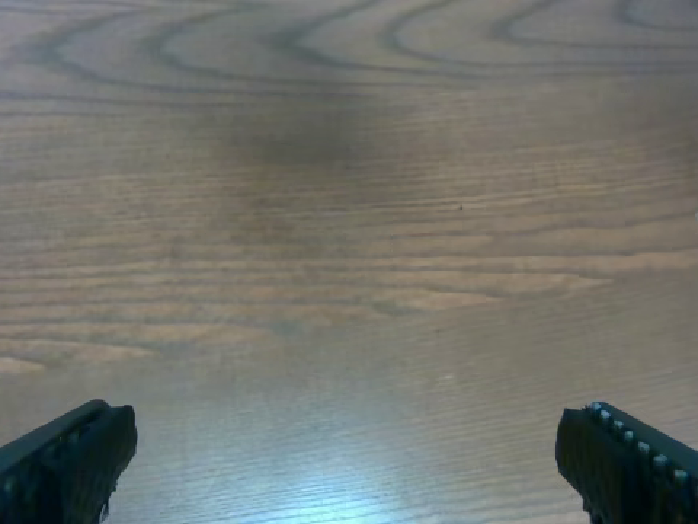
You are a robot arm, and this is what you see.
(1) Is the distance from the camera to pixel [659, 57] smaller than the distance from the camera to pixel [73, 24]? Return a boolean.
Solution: False
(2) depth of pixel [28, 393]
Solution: 32.7 centimetres.
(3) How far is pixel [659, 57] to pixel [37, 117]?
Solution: 56.2 centimetres.
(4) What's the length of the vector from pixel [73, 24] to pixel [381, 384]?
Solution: 38.6 centimetres.
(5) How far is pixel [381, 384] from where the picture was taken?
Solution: 35.9 centimetres.
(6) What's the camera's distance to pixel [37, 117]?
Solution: 36.8 centimetres.
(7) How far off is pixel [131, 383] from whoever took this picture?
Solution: 33.7 centimetres.
